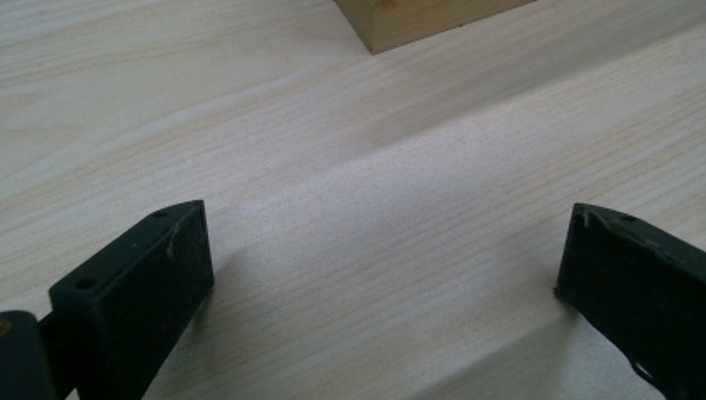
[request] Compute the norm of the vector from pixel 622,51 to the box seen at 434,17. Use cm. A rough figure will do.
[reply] Around 7 cm.
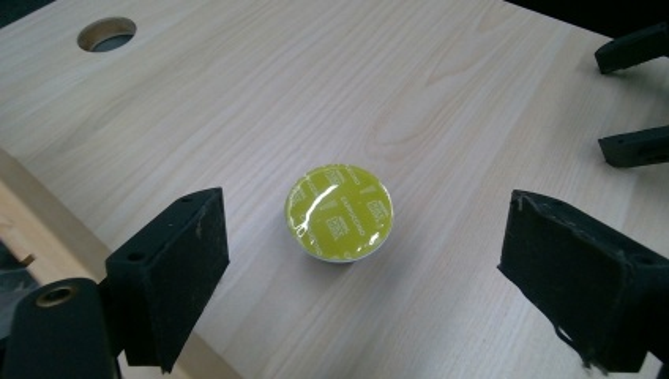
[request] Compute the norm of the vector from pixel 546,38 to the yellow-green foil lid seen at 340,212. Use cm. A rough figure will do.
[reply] Around 27 cm.
